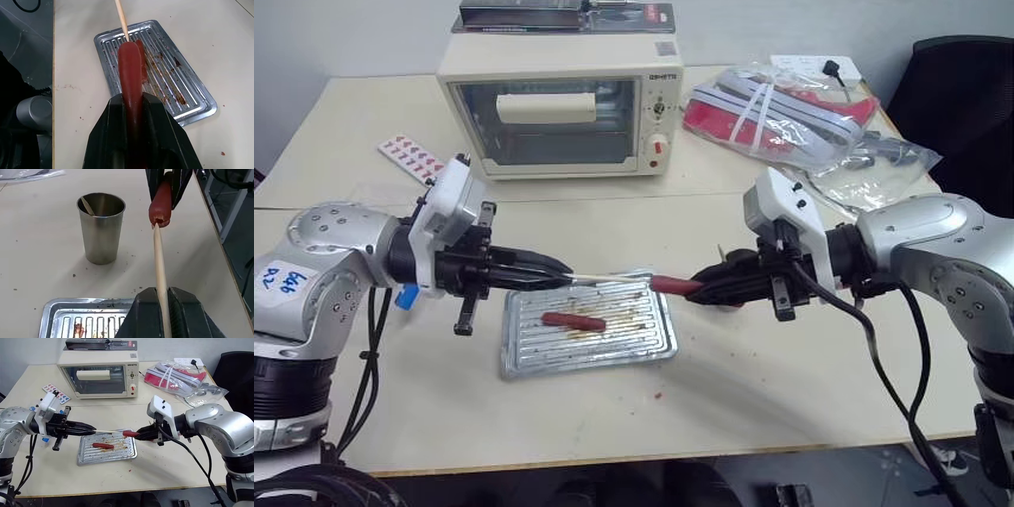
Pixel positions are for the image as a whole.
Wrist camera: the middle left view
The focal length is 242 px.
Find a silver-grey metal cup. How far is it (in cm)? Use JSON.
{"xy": [101, 228], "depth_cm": 28.8}
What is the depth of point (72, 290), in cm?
29.3
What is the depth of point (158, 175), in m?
0.18
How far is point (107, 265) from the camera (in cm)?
33.3
